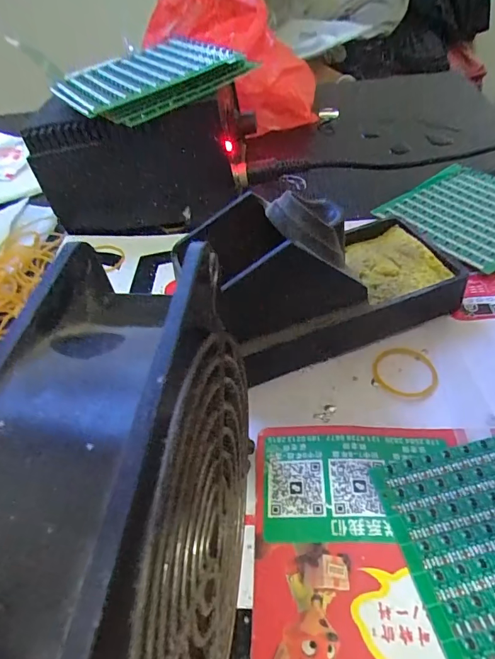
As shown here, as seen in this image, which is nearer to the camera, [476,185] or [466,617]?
[466,617]

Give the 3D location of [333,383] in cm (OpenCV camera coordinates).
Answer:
(4.5, 2.8, 21.7)

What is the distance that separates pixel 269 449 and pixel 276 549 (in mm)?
41

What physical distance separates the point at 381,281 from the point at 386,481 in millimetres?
115

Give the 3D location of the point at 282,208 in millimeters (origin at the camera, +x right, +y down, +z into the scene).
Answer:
(16, -57, 195)

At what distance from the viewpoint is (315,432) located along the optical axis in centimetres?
19.2

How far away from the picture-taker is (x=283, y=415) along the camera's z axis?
0.21 m

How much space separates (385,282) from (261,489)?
0.13 meters

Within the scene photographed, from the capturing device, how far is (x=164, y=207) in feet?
1.02

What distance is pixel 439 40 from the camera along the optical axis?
124.8 centimetres

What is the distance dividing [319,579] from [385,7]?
1394mm

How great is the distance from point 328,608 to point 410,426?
85 millimetres

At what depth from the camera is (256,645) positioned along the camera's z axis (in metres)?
0.14

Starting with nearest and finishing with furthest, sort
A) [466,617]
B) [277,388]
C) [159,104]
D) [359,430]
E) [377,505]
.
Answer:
[466,617], [377,505], [359,430], [277,388], [159,104]

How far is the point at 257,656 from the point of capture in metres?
0.14

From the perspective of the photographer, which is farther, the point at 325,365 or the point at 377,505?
the point at 325,365

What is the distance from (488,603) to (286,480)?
0.266 ft

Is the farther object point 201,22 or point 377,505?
point 201,22

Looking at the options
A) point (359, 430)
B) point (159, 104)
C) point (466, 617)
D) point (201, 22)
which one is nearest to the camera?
point (466, 617)

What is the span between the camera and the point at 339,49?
3.630 ft

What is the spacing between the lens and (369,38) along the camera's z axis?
114.2cm

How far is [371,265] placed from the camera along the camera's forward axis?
0.811 feet

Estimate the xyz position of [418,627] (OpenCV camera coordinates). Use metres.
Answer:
(0.059, 0.102, 0.143)
